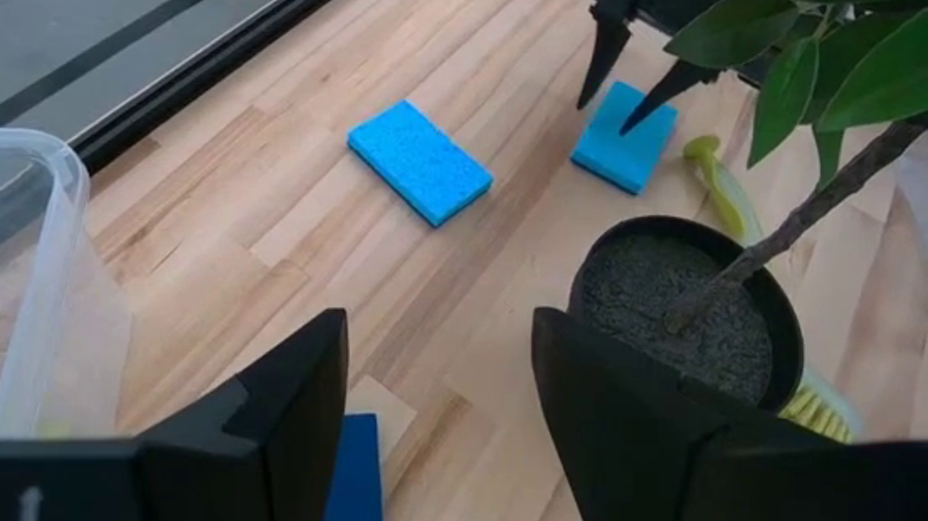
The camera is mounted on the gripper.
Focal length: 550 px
Checking: how far is the blue sponge @ (407, 150) from my camera right now?
A) 61.3 cm
B) 42.6 cm
C) 88.3 cm
D) 127.3 cm
B
How much length does the blue sponge @ (407, 150) have?
A) 19.8 cm
B) 10.2 cm
B
